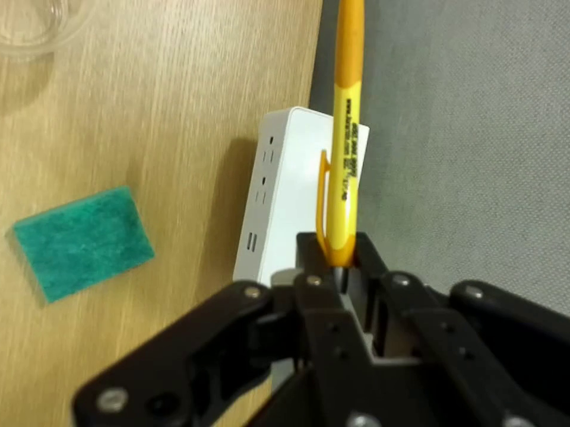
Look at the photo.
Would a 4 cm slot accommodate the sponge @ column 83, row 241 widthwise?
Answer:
Nope.
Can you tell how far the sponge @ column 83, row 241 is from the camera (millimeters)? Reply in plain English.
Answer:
The z-distance from the camera to the sponge @ column 83, row 241 is 312 mm.
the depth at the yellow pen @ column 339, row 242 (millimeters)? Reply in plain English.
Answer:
Along the camera's viewing axis, the yellow pen @ column 339, row 242 is 149 mm out.
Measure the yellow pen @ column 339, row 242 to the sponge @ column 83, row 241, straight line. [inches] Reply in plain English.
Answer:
The yellow pen @ column 339, row 242 and the sponge @ column 83, row 241 sit about 8.7 in from each other.
